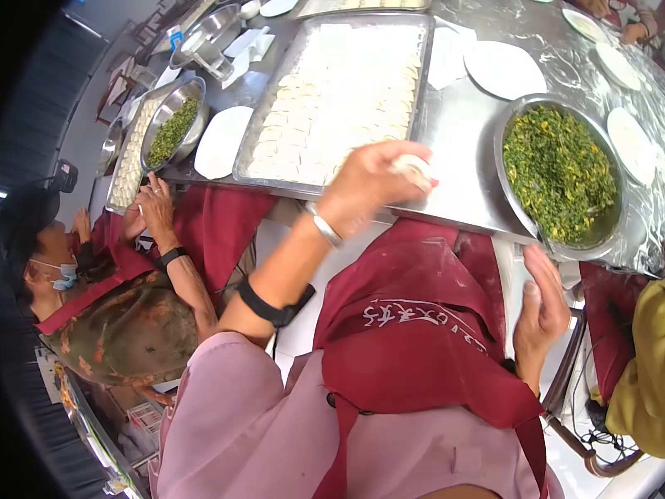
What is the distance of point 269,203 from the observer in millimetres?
710

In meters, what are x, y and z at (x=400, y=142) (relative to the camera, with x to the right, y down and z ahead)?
(0.069, -0.113, 0.248)

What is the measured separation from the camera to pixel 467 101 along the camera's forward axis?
1454 mm

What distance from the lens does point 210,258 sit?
558 millimetres

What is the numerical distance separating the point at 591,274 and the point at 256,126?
0.906m

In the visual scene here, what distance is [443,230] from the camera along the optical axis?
49.8 centimetres

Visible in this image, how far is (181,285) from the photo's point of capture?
45.3 cm

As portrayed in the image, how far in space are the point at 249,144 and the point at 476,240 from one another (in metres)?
0.508

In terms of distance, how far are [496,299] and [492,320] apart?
0.055 metres

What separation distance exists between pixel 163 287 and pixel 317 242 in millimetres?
391

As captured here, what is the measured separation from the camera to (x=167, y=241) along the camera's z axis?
47.1 centimetres

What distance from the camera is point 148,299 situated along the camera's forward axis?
391 millimetres

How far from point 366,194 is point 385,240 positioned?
264 mm

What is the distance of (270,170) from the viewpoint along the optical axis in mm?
468

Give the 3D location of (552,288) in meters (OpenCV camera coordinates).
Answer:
(0.228, 0.042, 0.193)

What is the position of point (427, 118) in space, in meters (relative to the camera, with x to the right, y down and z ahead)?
(0.168, -0.245, 0.406)

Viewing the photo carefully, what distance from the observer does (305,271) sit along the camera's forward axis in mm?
275
